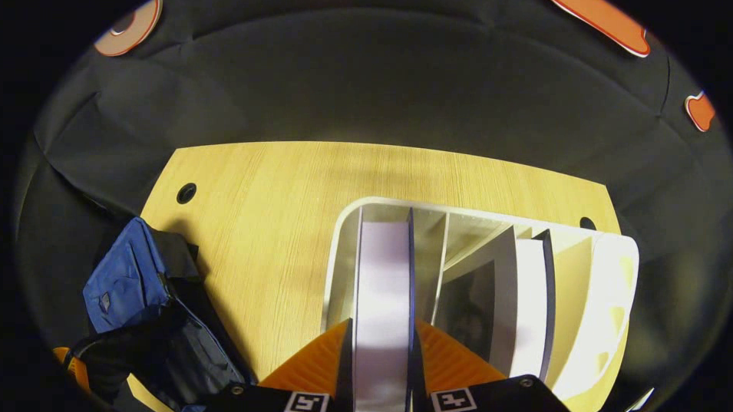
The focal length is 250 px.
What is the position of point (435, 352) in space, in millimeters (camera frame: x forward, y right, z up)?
(95, 33, -79)

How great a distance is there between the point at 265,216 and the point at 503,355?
1.241 feet

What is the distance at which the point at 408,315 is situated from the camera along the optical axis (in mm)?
119

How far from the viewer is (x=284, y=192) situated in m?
0.397

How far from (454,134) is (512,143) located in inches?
4.25

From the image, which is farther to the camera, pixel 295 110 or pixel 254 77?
pixel 295 110

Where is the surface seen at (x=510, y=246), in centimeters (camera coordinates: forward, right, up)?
(12.5, 8.4, -2.5)

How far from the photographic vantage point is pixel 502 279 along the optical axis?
0.123m

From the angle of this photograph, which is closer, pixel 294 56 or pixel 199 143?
pixel 294 56

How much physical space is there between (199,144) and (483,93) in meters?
0.543

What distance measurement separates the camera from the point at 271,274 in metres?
0.332

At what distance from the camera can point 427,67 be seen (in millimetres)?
237

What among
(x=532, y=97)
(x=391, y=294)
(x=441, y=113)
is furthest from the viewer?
(x=441, y=113)

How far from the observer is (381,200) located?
0.185 m

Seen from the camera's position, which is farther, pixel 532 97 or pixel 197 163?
pixel 197 163

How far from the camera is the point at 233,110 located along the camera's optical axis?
324 millimetres

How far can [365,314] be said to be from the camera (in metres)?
0.121

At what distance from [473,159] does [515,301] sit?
0.384m

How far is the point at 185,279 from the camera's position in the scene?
0.263m

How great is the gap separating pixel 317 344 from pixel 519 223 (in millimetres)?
182

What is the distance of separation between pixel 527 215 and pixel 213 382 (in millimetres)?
632

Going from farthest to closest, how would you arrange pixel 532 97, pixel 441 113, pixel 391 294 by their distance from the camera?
pixel 441 113, pixel 532 97, pixel 391 294

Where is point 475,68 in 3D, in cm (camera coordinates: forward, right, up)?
(21.9, 12.1, 18.2)
